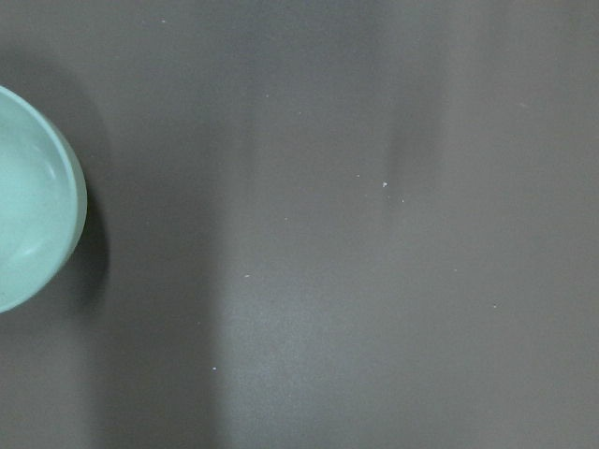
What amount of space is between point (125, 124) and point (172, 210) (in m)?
0.06

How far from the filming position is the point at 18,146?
279 millimetres

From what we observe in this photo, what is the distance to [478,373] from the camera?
1.041ft

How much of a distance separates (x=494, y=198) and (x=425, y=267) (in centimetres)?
6.8

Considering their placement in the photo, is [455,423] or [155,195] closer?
[155,195]

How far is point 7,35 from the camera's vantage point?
278mm

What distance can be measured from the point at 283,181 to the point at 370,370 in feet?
0.49

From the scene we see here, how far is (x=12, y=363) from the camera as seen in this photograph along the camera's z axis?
30.1 cm

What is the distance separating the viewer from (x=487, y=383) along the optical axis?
31.8 centimetres

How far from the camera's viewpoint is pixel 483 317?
313 mm

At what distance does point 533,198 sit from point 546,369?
127mm

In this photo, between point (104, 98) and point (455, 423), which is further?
point (455, 423)

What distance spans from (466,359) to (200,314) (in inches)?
7.66

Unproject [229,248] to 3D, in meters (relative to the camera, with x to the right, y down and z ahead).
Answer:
(-0.049, 0.017, 0.299)

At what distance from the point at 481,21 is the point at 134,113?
0.24 metres

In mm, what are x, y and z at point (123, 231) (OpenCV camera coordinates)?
(-121, 6, 294)

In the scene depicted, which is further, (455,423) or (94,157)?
(455,423)

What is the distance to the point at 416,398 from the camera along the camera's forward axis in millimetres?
317

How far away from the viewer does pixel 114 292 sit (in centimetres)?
29.9

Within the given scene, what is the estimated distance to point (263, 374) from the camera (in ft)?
1.02

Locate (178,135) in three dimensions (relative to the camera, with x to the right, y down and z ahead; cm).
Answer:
(-8.2, -5.9, 28.9)
